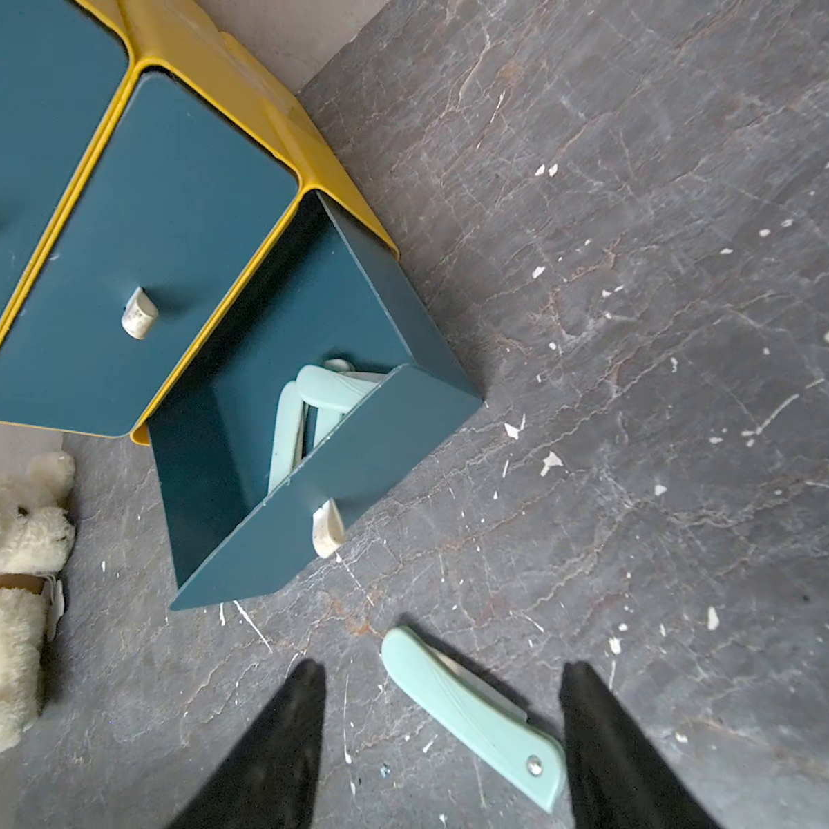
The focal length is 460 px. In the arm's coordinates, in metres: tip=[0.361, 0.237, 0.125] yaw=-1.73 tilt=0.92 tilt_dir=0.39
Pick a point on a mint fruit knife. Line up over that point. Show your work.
Mint fruit knife: at (488, 723)
Going straight down, the gripper lands at: (612, 623)
Offset right in the picture: about -0.053 m
Offset up in the picture: about -0.041 m
Picture right, in the arm's axes = (cos(yaw), sin(yaw)) = (cos(-1.73), sin(-1.73)) = (-0.159, -0.987)
Picture up, in the arm's axes = (-sin(yaw), cos(yaw)) = (0.987, -0.159)
Move = offset right * picture right + offset up * picture up = -0.053 * (-0.159, -0.987) + (-0.041) * (0.987, -0.159) = (-0.032, 0.059) m
Target = tip + move = (0.361, 0.237) + (-0.032, 0.059) = (0.329, 0.296) m
Distance to move = sqrt((-0.032)^2 + 0.059^2) = 0.067 m
Lined up before moving (within 0.02 m)? 0.067 >= 0.02, so no
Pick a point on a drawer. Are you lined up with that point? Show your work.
Drawer: at (184, 199)
Going straight down, the gripper lands at: (612, 623)
Offset right in the picture: about -0.132 m
Offset up in the picture: about 0.162 m
Picture right, in the arm's axes = (cos(yaw), sin(yaw)) = (cos(-1.73), sin(-1.73)) = (-0.159, -0.987)
Picture up, in the arm's axes = (-sin(yaw), cos(yaw)) = (0.987, -0.159)
Move = offset right * picture right + offset up * picture up = -0.132 * (-0.159, -0.987) + 0.162 * (0.987, -0.159) = (0.181, 0.105) m
Target = tip + move = (0.361, 0.237) + (0.181, 0.105) = (0.542, 0.342) m
Distance to move = sqrt(0.181^2 + 0.105^2) = 0.209 m
Lined up (within 0.02 m)? 0.209 >= 0.02, so no
